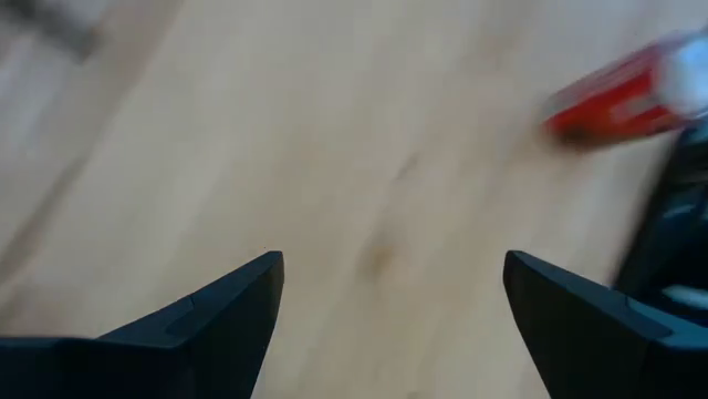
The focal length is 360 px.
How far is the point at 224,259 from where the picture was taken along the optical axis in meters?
0.300

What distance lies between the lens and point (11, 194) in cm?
28.0

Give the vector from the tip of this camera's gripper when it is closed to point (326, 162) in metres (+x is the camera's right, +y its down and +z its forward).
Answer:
(-0.037, -0.055, 0.205)

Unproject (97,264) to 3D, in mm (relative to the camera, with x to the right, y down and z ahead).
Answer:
(-210, 49, 287)

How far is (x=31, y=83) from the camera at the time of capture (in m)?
0.284

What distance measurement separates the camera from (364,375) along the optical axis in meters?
0.314

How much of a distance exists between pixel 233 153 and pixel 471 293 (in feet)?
0.808

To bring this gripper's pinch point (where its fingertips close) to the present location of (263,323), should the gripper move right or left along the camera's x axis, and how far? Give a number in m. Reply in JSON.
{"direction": "left", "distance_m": 0.034}

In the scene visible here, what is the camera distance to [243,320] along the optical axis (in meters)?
0.079

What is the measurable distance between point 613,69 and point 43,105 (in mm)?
444

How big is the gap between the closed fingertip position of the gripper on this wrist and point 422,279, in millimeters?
225

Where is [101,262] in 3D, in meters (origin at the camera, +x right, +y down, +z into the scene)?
(-0.207, 0.047, 0.287)

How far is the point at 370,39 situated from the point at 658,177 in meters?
0.322

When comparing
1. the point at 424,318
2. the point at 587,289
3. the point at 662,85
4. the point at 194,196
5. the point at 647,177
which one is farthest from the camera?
the point at 647,177

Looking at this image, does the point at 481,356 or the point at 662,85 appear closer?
the point at 662,85

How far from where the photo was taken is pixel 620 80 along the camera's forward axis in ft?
0.838

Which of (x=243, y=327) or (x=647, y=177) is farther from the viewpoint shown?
(x=647, y=177)

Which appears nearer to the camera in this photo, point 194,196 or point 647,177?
point 194,196

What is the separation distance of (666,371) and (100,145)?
0.356 metres

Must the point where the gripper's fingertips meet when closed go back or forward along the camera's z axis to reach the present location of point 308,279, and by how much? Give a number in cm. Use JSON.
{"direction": "forward", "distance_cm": 20.0}

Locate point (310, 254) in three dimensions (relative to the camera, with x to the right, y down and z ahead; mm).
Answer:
(-41, 44, 310)

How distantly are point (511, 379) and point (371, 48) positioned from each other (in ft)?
1.092

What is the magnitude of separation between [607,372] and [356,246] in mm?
254

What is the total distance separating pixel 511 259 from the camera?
0.105 metres

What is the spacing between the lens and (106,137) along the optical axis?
11.44 inches

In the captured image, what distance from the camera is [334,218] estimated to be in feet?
1.031

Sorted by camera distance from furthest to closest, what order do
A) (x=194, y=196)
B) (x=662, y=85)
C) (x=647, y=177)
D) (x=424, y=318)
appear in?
(x=647, y=177) → (x=424, y=318) → (x=194, y=196) → (x=662, y=85)
